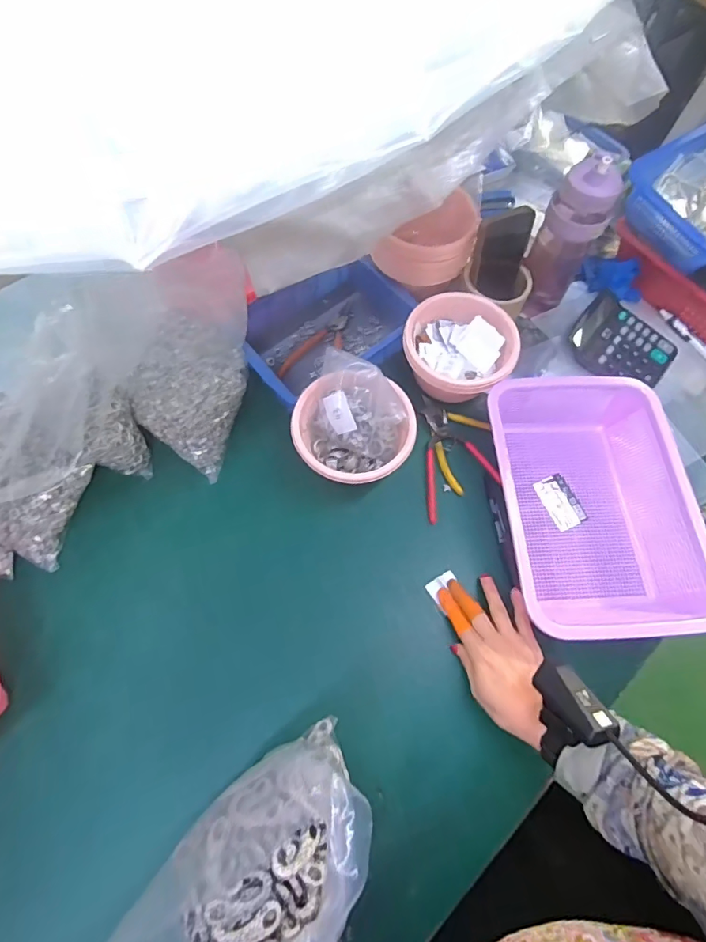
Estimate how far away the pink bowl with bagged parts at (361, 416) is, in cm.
62.0
